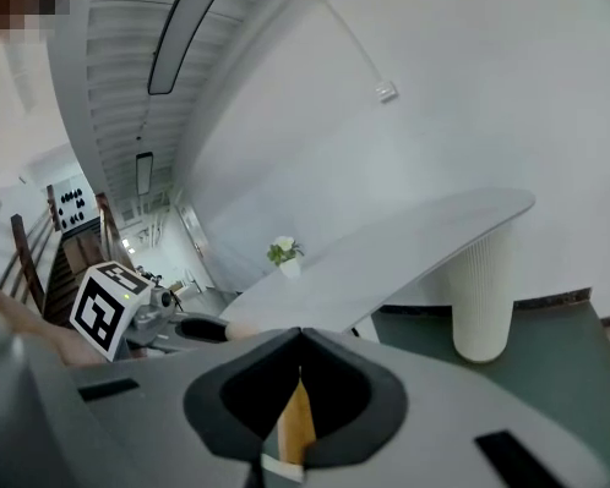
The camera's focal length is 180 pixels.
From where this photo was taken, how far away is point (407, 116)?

It's about 700 mm away.

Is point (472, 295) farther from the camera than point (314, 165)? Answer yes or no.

No

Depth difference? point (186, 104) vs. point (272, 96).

Estimated 511 mm.

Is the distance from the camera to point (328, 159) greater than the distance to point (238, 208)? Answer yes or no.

No

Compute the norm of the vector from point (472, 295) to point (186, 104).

Straight line: 2881 mm.

